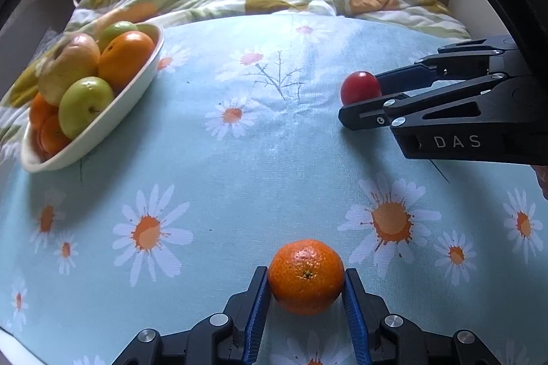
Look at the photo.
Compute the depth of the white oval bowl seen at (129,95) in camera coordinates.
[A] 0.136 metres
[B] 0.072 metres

A

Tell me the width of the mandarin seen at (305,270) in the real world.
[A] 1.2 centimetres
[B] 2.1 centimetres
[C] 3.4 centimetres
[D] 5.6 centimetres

C

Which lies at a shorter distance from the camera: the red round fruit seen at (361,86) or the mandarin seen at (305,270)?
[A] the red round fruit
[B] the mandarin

B

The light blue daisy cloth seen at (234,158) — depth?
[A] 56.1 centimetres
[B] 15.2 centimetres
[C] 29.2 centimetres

B

